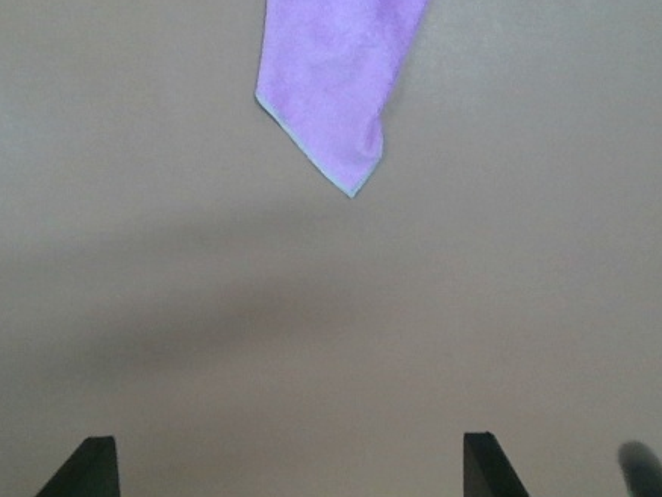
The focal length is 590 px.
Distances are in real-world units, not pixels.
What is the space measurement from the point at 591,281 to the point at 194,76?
0.453 metres

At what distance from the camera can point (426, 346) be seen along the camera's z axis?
2.050 feet

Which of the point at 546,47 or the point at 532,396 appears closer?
the point at 546,47

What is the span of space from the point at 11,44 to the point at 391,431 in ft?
1.813

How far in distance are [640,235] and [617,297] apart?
69 mm

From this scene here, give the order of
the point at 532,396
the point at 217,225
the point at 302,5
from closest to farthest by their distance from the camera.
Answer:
the point at 302,5, the point at 217,225, the point at 532,396

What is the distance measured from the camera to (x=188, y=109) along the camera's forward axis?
0.570 metres

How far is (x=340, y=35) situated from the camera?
554 millimetres

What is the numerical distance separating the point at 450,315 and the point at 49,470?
0.470 metres

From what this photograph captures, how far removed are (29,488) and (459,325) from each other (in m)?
0.508

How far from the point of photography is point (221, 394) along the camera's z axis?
0.635 m

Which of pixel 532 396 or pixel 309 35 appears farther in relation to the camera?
pixel 532 396

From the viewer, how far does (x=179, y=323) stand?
0.618 metres

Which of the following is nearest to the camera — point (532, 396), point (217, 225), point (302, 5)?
point (302, 5)

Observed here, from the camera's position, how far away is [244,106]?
56.9cm

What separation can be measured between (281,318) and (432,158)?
0.227 m

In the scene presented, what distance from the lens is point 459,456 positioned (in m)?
0.653

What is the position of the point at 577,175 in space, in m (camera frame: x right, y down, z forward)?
(0.248, -0.074, 0.585)

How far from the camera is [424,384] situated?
2.081 ft

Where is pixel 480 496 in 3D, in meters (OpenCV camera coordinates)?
(0.034, 0.056, 0.133)

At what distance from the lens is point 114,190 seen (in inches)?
23.11

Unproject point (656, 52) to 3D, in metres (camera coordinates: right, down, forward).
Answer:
(0.317, -0.191, 0.559)
